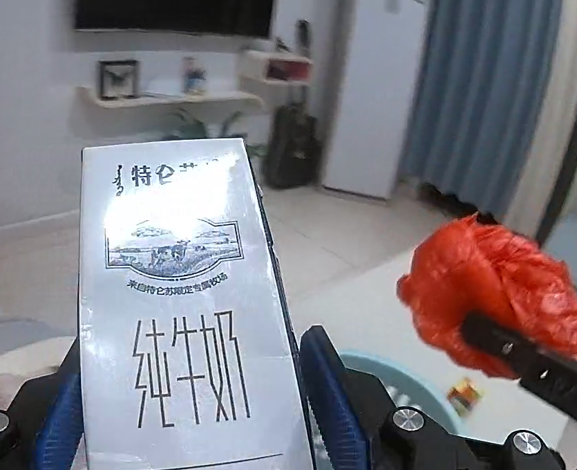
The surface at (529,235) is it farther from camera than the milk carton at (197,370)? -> Yes.
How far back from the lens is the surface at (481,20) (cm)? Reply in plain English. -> The distance from the camera to the surface at (481,20) is 221.7 cm.
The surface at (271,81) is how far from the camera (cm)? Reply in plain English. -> The estimated depth of the surface at (271,81) from the camera is 211.6 cm.
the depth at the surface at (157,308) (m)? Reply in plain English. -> In camera coordinates, the surface at (157,308) has a depth of 0.106 m.
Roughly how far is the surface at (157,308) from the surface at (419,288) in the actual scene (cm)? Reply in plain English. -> Measured in 3D, the distance from the surface at (157,308) to the surface at (419,288) is 17.3 cm.
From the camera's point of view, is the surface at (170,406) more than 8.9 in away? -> No.
